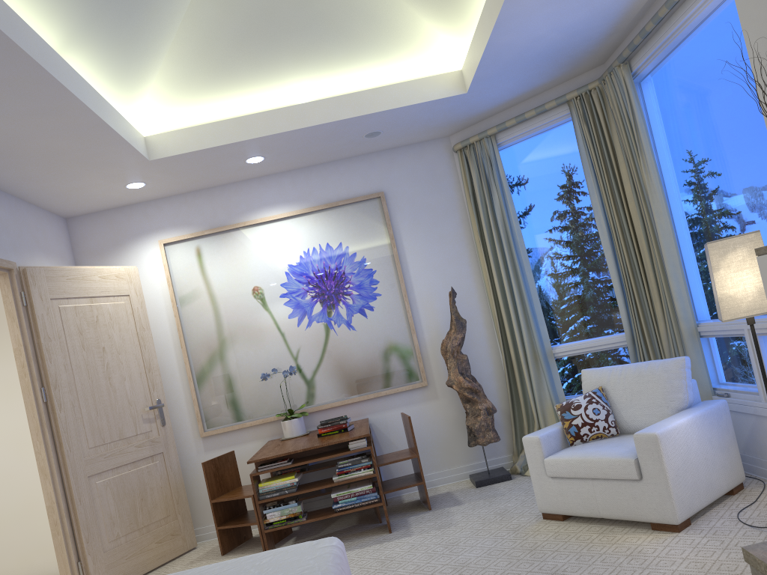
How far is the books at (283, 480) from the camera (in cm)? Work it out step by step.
Opposite edges: (258, 485), (302, 474)
Physical size ≈ 27.7 cm
Size in pixels = sqrt((302 - 258)^2 + (485 - 474)^2) = 45 px
Focal length ≈ 660 px
Depth = focal length * physical size / size in pixels = 660 * 27.7 / 45 = 406.3 cm
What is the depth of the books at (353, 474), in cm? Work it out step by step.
Opposite edges: (332, 479), (374, 471)
Physical size ≈ 25.7 cm
Size in pixels = sqrt((374 - 332)^2 + (479 - 471)^2) = 43 px
Depth = focal length * physical size / size in pixels = 660 * 25.7 / 43 = 394.5 cm
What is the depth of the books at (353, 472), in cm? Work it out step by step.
Opposite edges: (332, 476), (373, 468)
Physical size ≈ 25.4 cm
Size in pixels = sqrt((373 - 332)^2 + (476 - 468)^2) = 42 px
Depth = focal length * physical size / size in pixels = 660 * 25.4 / 42 = 399.1 cm
